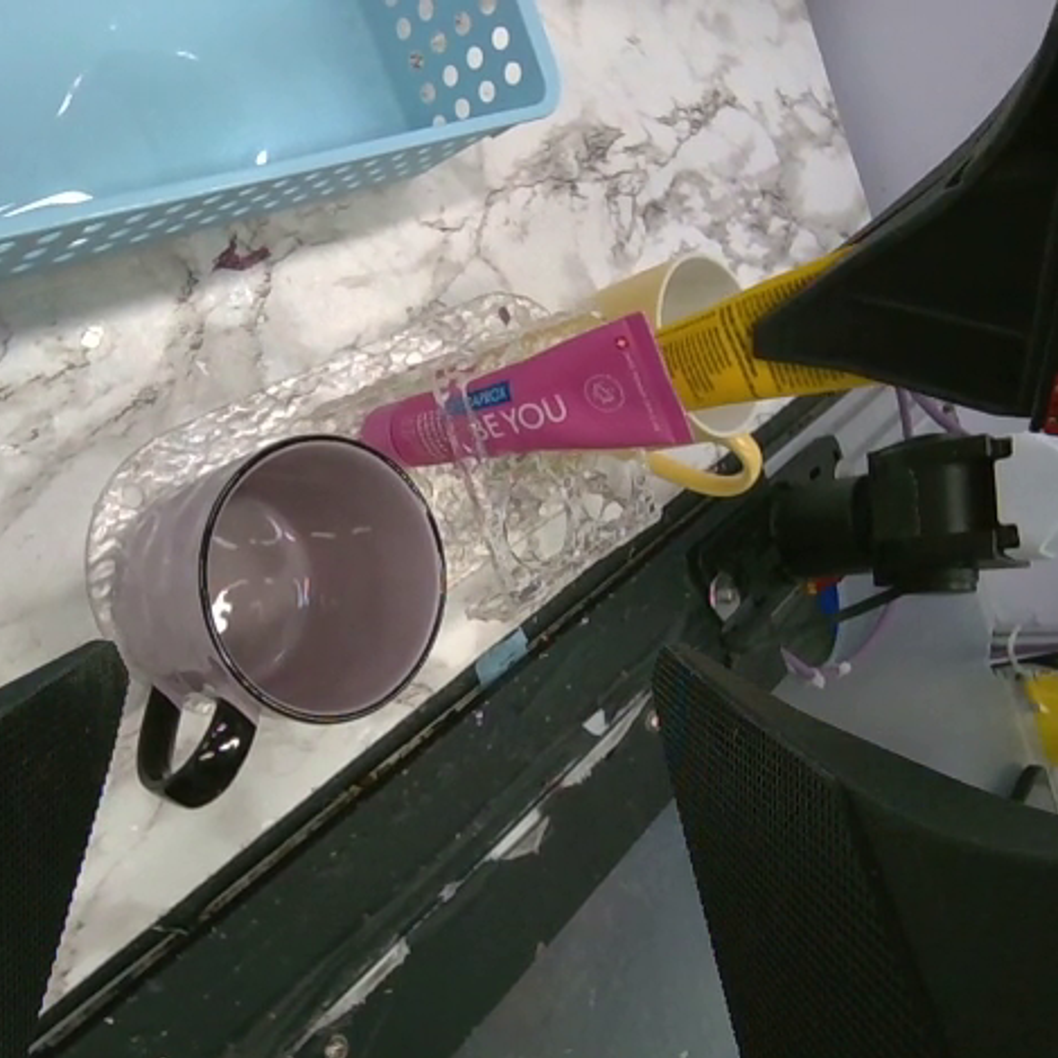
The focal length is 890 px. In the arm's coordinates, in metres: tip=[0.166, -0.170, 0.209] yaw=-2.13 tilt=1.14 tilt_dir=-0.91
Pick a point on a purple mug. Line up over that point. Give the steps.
Purple mug: at (280, 585)
Going straight down, the gripper lands at: (58, 674)
Offset right in the image ≈ 0.078 m
Offset up in the image ≈ 0.035 m
Image right, in the arm's axes = (cos(yaw), sin(yaw)) = (cos(-2.13), sin(-2.13)) = (-0.531, -0.848)
Image up, in the arm's axes = (-sin(yaw), cos(yaw)) = (0.848, -0.531)
Move = offset right × image right + offset up × image up = 0.078 × (-0.531, -0.848) + 0.035 × (0.848, -0.531) = (-0.012, -0.085) m
Goal = tip + move = (0.166, -0.170) + (-0.012, -0.085) = (0.154, -0.255) m
Distance to move = √((-0.012)² + (-0.085)²) = 0.086 m
Lined up to begin with (within 0.02 m)? 0.086 ≥ 0.02, so no
